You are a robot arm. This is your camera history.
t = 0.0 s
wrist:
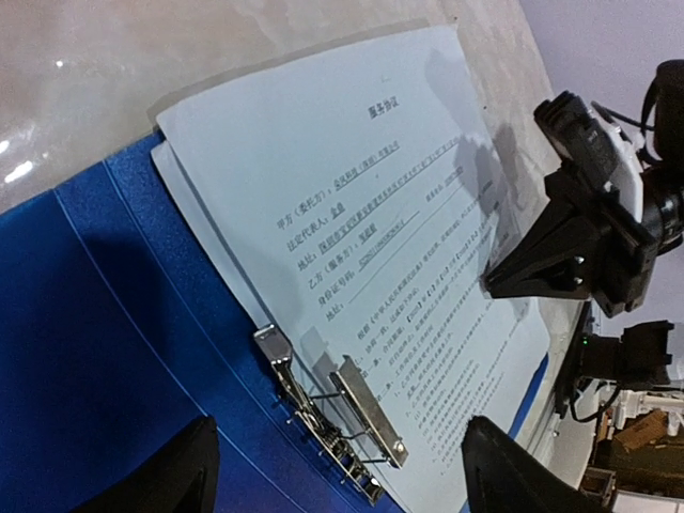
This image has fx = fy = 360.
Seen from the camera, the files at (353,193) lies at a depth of 6.3 inches.
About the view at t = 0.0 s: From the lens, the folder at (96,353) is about 3.6 inches away.
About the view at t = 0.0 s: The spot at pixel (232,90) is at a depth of 4.8 inches.
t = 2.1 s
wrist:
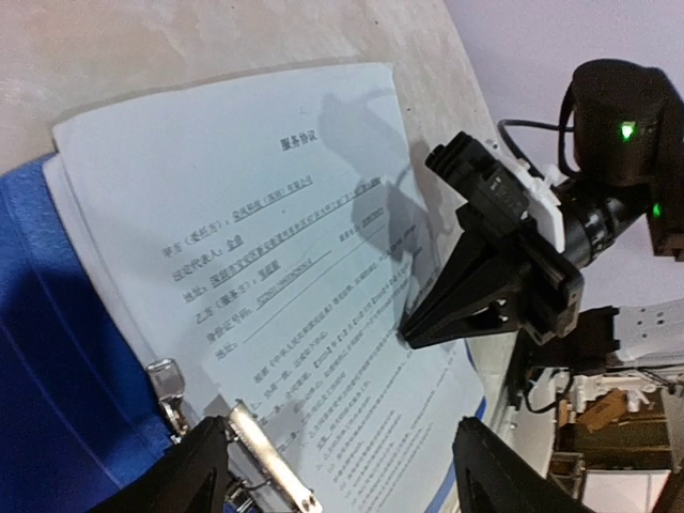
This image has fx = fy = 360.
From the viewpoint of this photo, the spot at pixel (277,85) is 6.6 inches away.
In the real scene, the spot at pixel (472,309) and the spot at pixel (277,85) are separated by 6.4 inches, point to point.
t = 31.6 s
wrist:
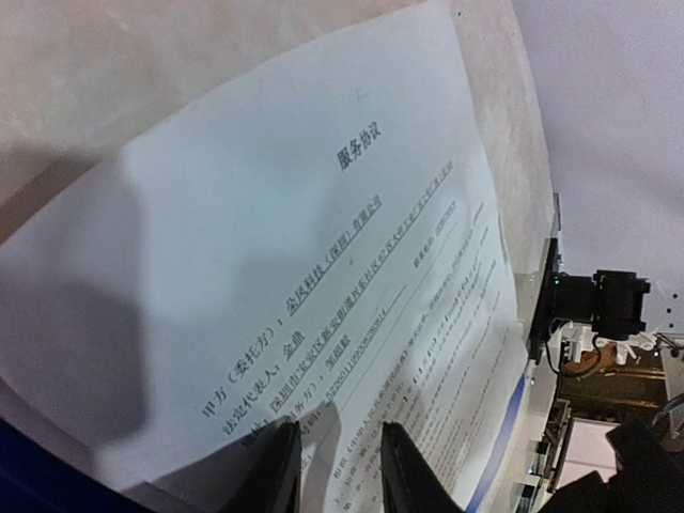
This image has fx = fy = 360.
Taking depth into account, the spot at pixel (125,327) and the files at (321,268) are 2.1 inches apart.
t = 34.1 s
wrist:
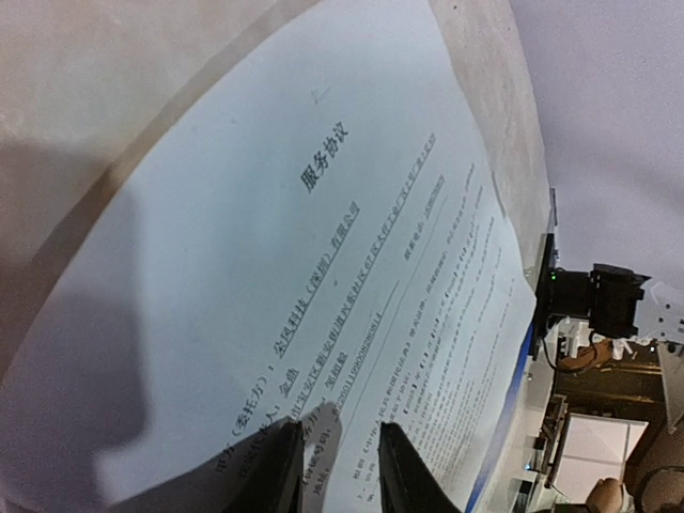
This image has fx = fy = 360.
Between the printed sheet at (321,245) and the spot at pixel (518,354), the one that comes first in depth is the printed sheet at (321,245).
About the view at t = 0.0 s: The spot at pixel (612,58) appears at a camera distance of 14.9 inches.
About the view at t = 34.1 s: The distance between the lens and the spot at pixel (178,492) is 2.5 inches.
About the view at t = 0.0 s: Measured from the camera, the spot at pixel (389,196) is 7.0 inches away.
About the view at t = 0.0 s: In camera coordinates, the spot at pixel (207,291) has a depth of 4.6 inches.
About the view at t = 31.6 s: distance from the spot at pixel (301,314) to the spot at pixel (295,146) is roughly 1.7 inches
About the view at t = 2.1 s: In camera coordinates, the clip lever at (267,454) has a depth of 4.8 inches.
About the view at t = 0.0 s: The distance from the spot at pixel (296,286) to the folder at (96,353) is 3.0 inches.
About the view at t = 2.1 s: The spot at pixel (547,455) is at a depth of 26.4 inches.
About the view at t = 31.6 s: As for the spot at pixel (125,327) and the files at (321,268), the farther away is the files at (321,268).
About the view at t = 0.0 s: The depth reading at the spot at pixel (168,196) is 4.3 inches.
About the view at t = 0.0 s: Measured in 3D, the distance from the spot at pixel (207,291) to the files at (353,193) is 3.1 inches.
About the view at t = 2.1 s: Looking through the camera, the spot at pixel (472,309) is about 7.9 inches away.
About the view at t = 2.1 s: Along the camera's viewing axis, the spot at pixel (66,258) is 3.6 inches out.
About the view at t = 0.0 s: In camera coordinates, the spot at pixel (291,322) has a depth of 5.4 inches.
